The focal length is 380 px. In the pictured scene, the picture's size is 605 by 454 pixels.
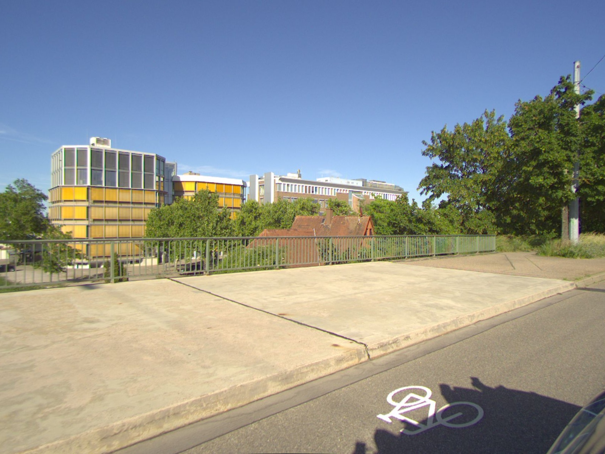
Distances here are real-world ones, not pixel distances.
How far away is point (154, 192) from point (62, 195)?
16481 millimetres

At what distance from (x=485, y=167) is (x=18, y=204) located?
84.8m

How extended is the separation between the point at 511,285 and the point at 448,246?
921 centimetres

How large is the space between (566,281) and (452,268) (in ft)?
9.87

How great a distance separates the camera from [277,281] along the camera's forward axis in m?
8.79

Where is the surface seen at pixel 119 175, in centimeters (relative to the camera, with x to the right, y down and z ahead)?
(-3663, -986, 7399)

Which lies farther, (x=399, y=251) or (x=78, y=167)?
(x=78, y=167)

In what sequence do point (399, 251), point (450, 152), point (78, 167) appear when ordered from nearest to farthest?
1. point (399, 251)
2. point (450, 152)
3. point (78, 167)

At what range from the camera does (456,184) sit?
2901 cm

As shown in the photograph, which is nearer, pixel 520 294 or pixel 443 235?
pixel 520 294

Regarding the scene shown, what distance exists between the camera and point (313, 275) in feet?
32.6

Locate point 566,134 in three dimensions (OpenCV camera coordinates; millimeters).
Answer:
(14925, -5030, 21550)

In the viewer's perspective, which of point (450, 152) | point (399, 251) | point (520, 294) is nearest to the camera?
point (520, 294)

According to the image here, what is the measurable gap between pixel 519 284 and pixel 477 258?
7.33m

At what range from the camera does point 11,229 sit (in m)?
74.2

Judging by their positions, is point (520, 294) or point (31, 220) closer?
point (520, 294)

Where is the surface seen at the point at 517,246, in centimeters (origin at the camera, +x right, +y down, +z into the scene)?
(1325, 115, 2359)

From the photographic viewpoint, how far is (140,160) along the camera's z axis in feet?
251

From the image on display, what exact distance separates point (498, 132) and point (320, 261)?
2147cm

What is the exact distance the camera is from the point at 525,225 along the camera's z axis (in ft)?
94.3

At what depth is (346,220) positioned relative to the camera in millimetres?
40246

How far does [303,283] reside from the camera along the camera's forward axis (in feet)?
28.4

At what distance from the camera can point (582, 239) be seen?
72.8ft
